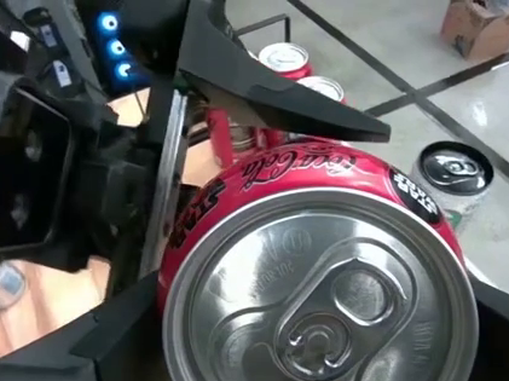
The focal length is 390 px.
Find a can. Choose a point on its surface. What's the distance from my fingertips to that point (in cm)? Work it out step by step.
Where the fingertips would meet: at (311, 280), depth ≈ 10.9 cm
Can: at (317, 300), depth ≈ 6.9 cm
Ahead = object depth − fingertip depth = 6.9 − 10.9 = -4.0 cm
Right of the fingertips ≈ -0.3 cm
Down from the fingertips ≈ -0.3 cm
Total distance = √(ahead² + right² + down²) = √((-4.0)² + (-0.3)² + (-0.3)²) = 4.0 cm
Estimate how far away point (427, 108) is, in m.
1.876
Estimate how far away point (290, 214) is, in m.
0.070
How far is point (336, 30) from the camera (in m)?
2.309
